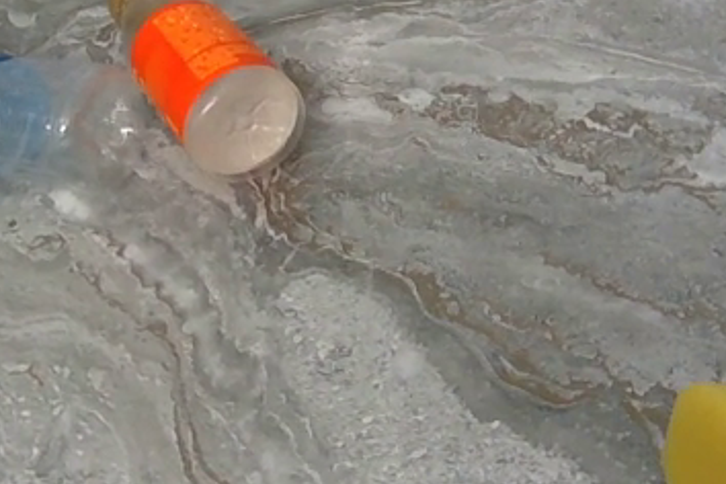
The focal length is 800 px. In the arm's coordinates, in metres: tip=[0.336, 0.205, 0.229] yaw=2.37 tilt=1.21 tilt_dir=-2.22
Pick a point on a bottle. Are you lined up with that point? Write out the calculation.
Bottle: pixel (224, 97)
Spot straight below the gripper: below the image
Error right in the image ≈ -0.068 m
Error up in the image ≈ 0.214 m
Image right, in the arm's axes = (cos(yaw), sin(yaw)) = (cos(2.37), sin(2.37)) = (-0.717, 0.697)
Image up, in the arm's axes = (-sin(yaw), cos(yaw)) = (-0.697, -0.717)
Move = error right · image right + error up · image up = -0.068 · (-0.717, 0.697) + 0.214 · (-0.697, -0.717) = (-0.100, -0.201) m
Goal = tip + move = (0.336, 0.205) + (-0.100, -0.201) = (0.236, 0.004) m
Length of the move = √((-0.100)² + (-0.201)²) = 0.225 m
Lined up (within 0.02 m)? 0.225 ≥ 0.02, so no
